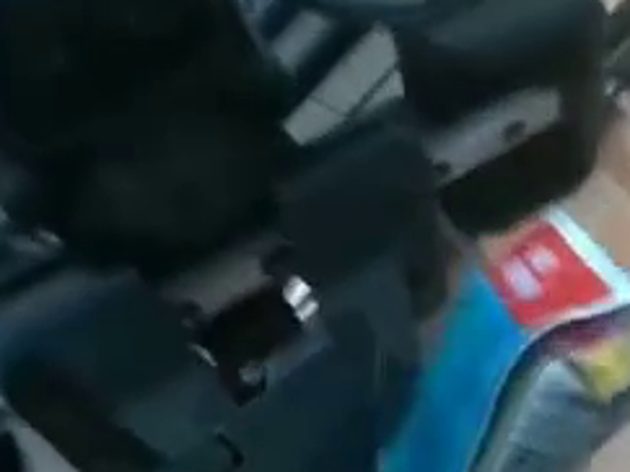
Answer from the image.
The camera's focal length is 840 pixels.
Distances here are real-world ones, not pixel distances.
Prompt: how far away is the spot at (224, 211) from the spot at (426, 19)
Response: 6 centimeters

Prompt: Determine the distance from the spot at (128, 364) to the spot at (496, 395).
Response: 8 centimeters

Prompt: In this picture, how far from the camera is the spot at (224, 211)?
Response: 17 centimeters

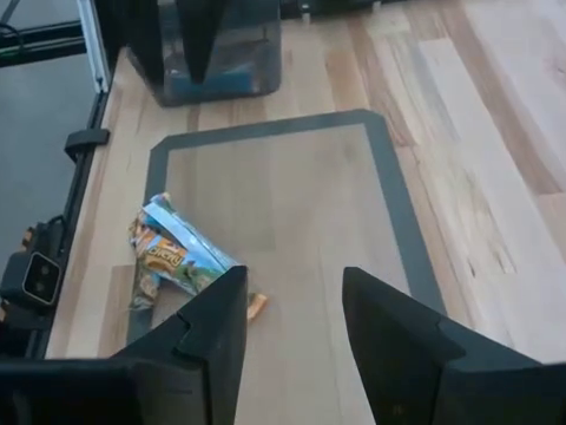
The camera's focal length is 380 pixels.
Prompt: how far away is the spot at (425, 357) from the spot at (191, 286)
Response: 31 centimeters

Prompt: Determine the distance from the spot at (289, 342) to the spot at (13, 301).
Response: 26 centimeters

Prompt: In this picture, how far from the camera is the spot at (543, 289)?
Response: 35 centimeters

